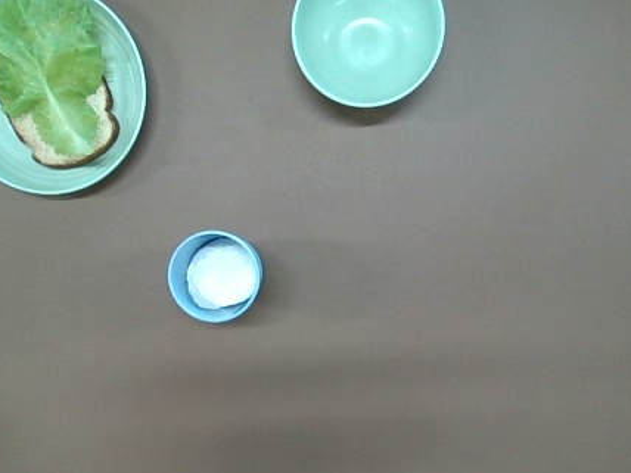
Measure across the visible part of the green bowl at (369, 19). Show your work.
True size ≈ 13.6 cm
Edge pixels: (292, 30), (444, 30)
Size in the image = 444 − 292 = 152 px
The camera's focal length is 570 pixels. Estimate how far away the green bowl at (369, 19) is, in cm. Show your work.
Depth = focal length × true size / size in the image = 570 × 13.6 / 152 = 51.0 cm
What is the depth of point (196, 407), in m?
0.613
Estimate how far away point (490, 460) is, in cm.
60.6
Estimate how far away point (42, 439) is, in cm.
62.7
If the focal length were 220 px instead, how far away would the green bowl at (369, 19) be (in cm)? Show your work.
Depth = focal length × true size / size in the image = 220 × 13.6 / 152 = 19.7 cm
